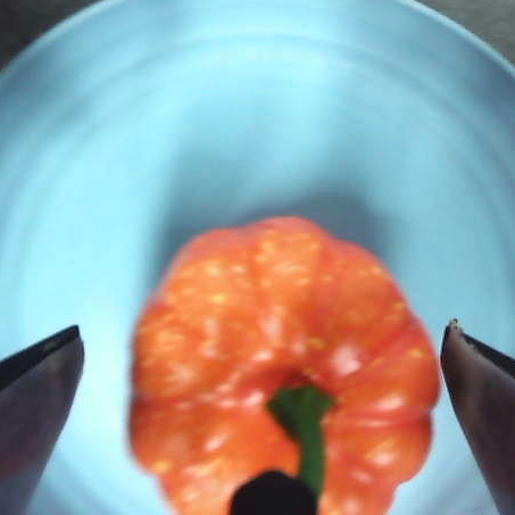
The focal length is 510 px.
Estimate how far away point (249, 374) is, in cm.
10.7
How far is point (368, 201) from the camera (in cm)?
16.4
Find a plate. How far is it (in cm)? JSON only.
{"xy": [234, 118], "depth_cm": 16.5}
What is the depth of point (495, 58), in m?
0.140
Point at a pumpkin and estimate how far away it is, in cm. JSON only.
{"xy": [284, 346], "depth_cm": 10.7}
